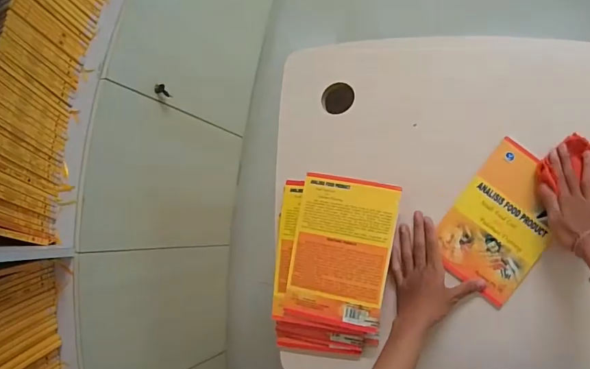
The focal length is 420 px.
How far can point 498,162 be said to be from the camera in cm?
61.4

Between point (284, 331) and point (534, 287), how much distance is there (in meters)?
0.431

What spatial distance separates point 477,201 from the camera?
2.030 ft

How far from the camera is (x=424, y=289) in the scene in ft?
1.875

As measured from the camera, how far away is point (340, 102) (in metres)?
0.732

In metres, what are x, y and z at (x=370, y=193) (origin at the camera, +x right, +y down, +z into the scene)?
(0.116, 0.013, 0.642)

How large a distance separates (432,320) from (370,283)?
0.384 ft

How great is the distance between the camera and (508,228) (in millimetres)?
594

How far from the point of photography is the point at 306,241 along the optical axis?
67.8 cm

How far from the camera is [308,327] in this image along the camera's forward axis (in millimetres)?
679

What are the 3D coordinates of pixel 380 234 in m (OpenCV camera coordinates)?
(0.131, 0.077, 0.631)

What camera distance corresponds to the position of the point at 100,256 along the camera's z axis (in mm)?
1197

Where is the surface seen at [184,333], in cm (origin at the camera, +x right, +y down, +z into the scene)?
(-43.8, 51.9, 146.1)

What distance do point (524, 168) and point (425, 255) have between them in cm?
21.5

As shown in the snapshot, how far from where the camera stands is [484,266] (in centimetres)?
60.1
